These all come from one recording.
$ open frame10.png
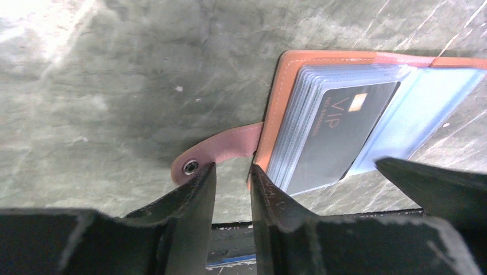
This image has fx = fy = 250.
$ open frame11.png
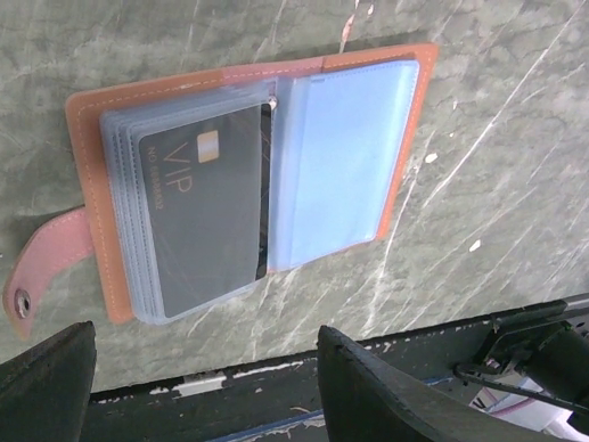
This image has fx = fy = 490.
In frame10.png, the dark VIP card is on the right.
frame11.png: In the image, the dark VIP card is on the left.
